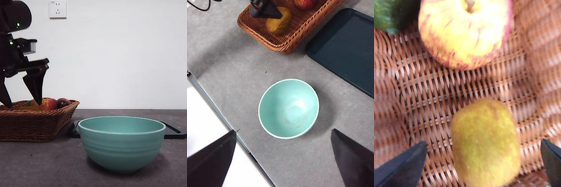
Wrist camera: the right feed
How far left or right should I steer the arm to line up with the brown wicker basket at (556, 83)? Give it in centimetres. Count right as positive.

6.4

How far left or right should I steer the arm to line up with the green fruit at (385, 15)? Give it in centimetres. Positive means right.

-7.8

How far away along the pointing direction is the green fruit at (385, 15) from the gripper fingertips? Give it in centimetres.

5.6

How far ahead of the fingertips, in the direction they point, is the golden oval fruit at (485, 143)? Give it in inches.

0.6

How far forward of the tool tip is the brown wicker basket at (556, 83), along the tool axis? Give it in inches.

2.3

